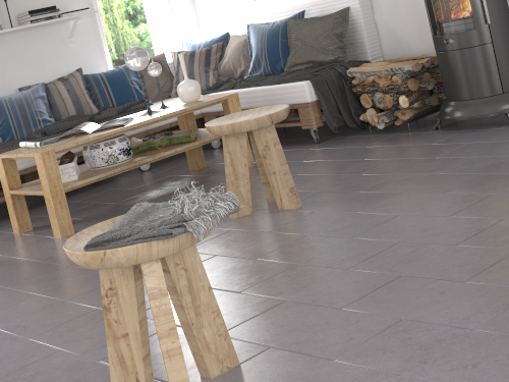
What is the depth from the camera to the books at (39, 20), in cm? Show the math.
Opposite edges: (19, 22), (60, 17)
Actual size parallel to the image plane ≈ 32.1 cm
Apparent size = √((60 - 19)² + (22 - 17)²) = 41 px
Focal length ≈ 900 px
Distance from the camera = focal length · actual size / apparent size = 900 · 32.1 / 41 = 704.6 cm
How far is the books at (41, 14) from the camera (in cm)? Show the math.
Opposite edges: (17, 19), (59, 11)
Actual size parallel to the image plane ≈ 33.3 cm
Apparent size = √((59 - 17)² + (19 - 11)²) = 43 px
Distance from the camera = focal length · actual size / apparent size = 900 · 33.3 / 43 = 697.0 cm
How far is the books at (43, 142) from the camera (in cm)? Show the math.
Opposite edges: (19, 145), (72, 137)
Actual size parallel to the image plane ≈ 32.0 cm
Apparent size = √((72 - 19)² + (145 - 137)²) = 54 px
Distance from the camera = focal length · actual size / apparent size = 900 · 32.0 / 54 = 533.3 cm
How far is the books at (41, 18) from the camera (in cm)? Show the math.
Opposite edges: (17, 19), (60, 15)
Actual size parallel to the image plane ≈ 32.9 cm
Apparent size = √((60 - 17)² + (19 - 15)²) = 43 px
Distance from the camera = focal length · actual size / apparent size = 900 · 32.9 / 43 = 688.6 cm
